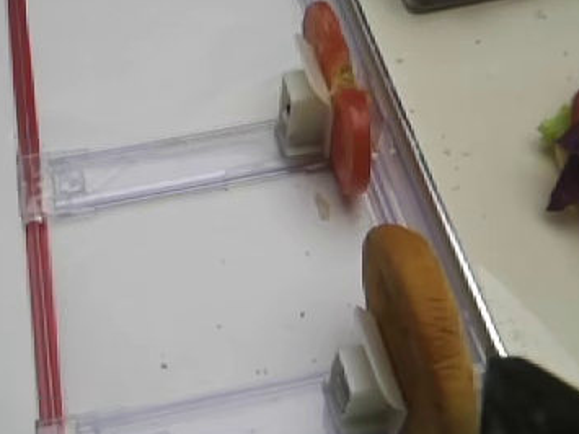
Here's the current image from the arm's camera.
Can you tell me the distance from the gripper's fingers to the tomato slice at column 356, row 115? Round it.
My estimate: 0.24 meters.
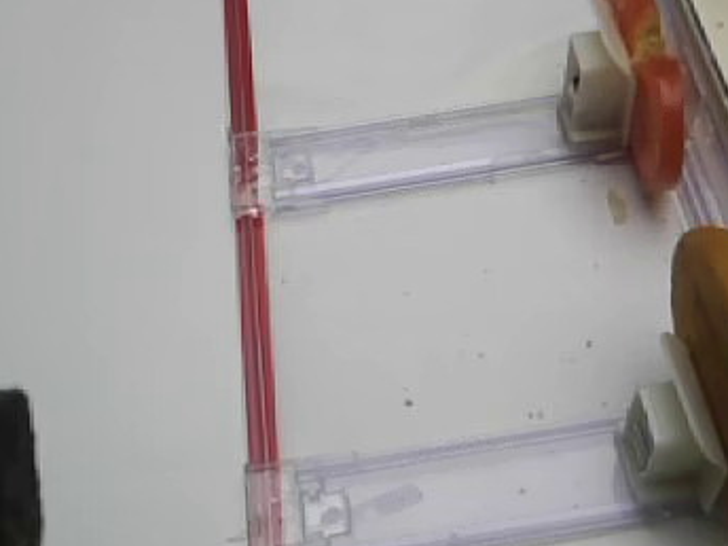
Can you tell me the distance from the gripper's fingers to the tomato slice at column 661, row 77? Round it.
My estimate: 0.26 meters.
